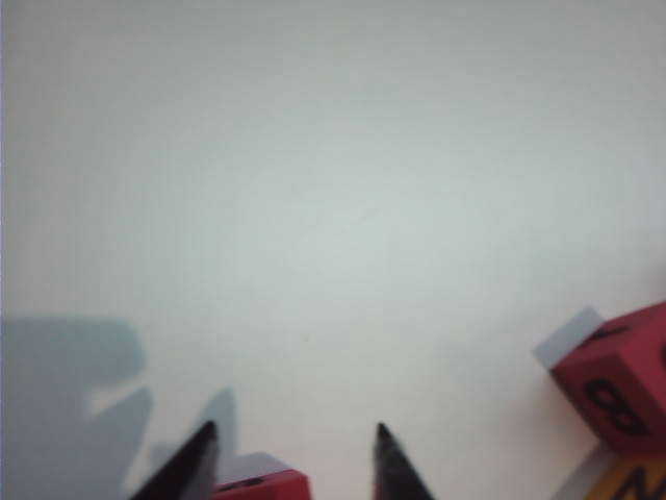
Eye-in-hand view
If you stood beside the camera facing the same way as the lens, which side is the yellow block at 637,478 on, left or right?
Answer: right
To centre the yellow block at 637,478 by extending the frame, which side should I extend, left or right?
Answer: right
